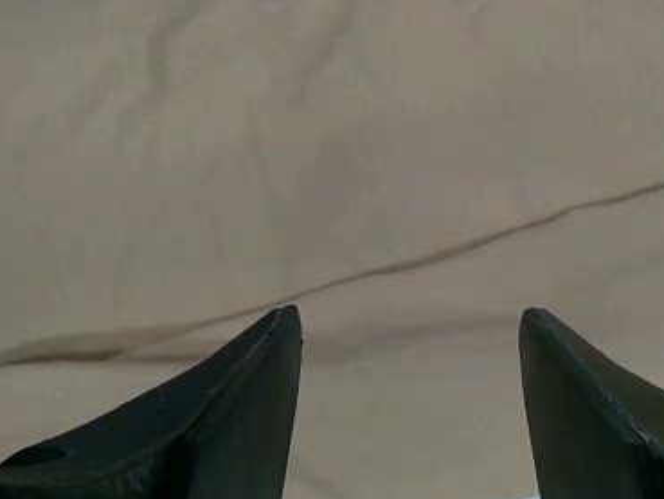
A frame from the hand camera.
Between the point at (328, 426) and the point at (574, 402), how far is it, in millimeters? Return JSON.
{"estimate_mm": 196}

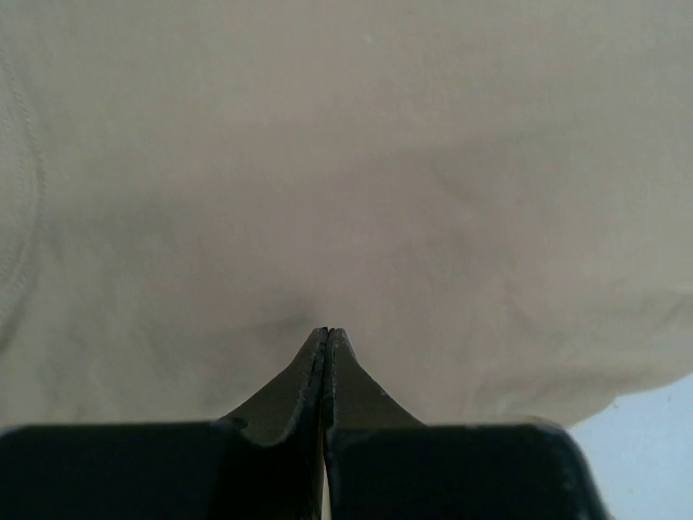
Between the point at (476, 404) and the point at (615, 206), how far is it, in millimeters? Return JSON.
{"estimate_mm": 111}

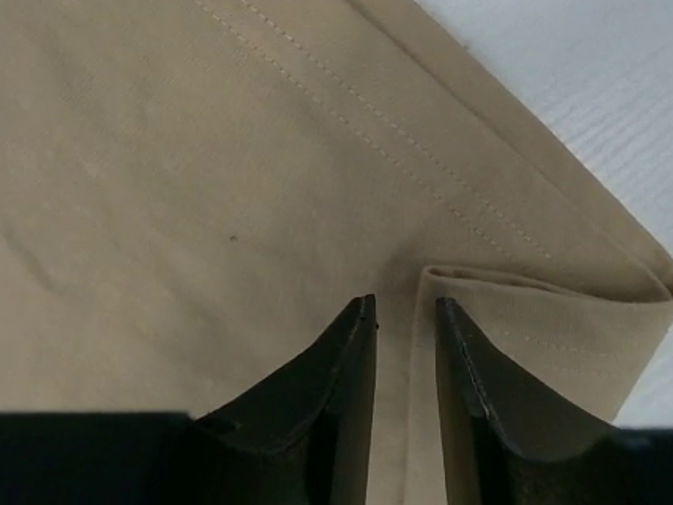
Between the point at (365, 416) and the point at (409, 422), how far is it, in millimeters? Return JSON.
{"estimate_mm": 55}

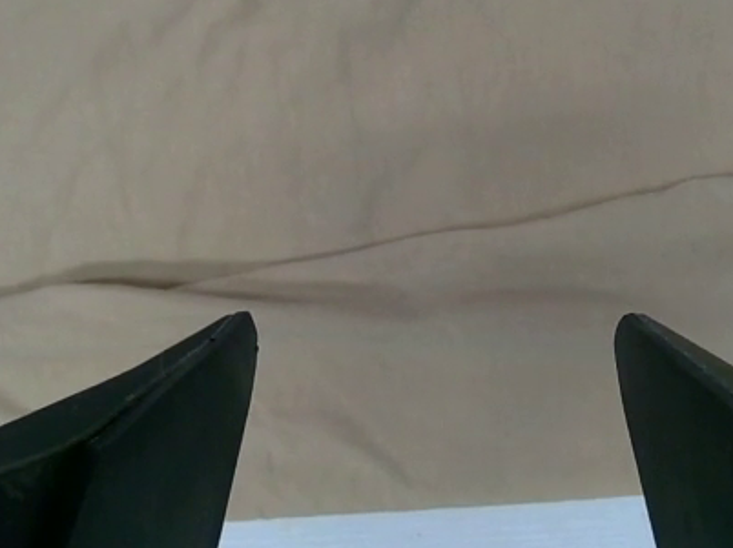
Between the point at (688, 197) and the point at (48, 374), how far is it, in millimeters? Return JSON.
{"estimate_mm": 247}

